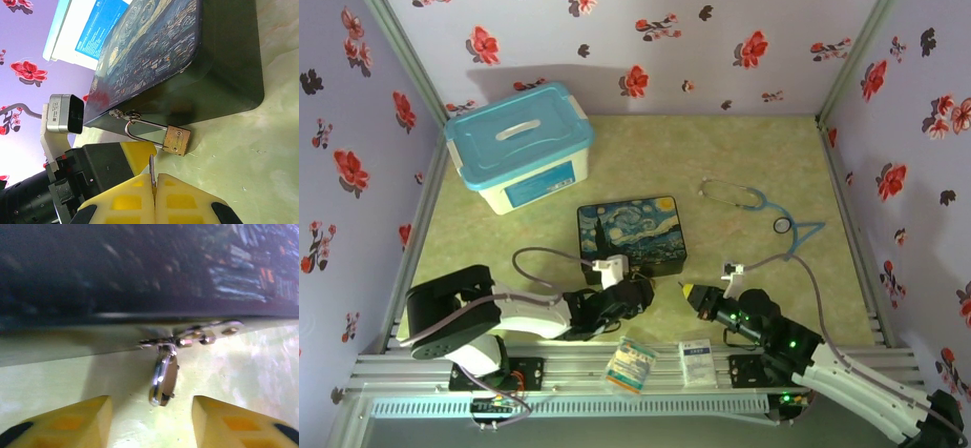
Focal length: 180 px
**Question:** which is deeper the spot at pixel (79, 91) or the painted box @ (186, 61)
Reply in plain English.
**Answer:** The spot at pixel (79, 91).

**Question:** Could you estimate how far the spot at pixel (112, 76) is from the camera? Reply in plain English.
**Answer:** 9.0 inches from the camera.

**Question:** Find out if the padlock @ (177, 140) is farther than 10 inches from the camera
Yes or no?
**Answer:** No.

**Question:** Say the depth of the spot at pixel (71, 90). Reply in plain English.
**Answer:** The depth is 30.2 inches.

